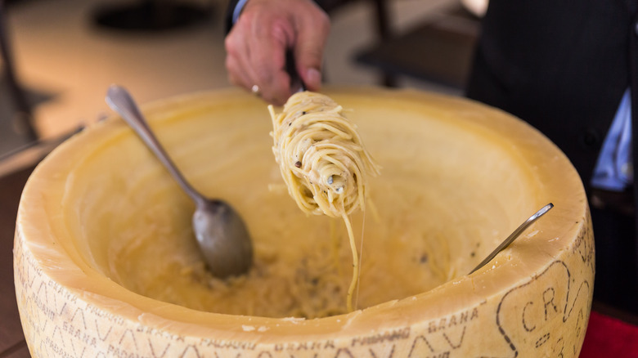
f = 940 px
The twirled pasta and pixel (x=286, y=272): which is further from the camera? Pixel (x=286, y=272)
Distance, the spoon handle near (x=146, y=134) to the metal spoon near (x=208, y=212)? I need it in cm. Approximately 7.8 centimetres
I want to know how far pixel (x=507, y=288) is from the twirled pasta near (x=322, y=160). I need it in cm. Approximately 17.1 centimetres
